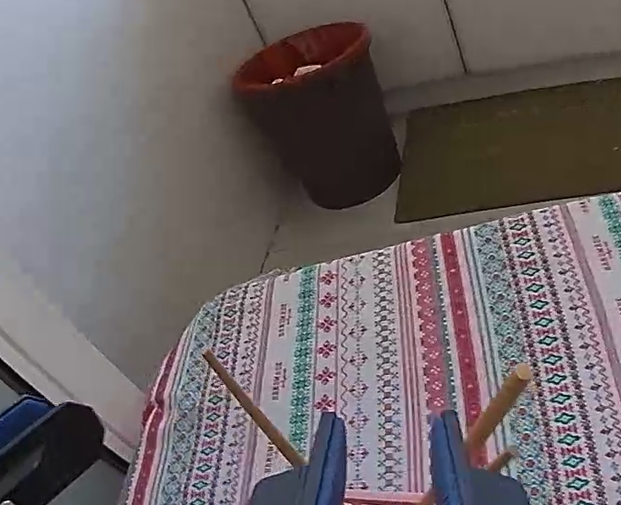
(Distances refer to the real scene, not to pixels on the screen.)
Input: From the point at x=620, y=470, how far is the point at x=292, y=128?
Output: 30.2 inches
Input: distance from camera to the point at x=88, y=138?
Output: 25.8 inches
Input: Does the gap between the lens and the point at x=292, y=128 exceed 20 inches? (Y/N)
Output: Y
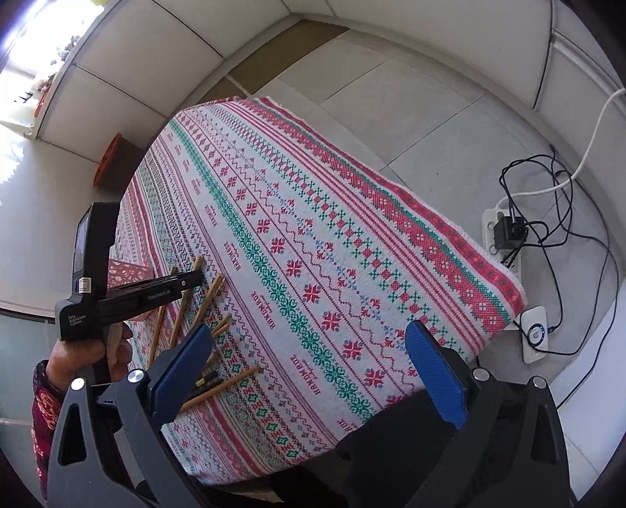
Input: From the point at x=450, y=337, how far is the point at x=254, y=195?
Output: 8.7 inches
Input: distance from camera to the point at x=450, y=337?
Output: 5.5 inches
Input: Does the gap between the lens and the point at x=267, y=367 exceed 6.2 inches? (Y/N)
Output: Y
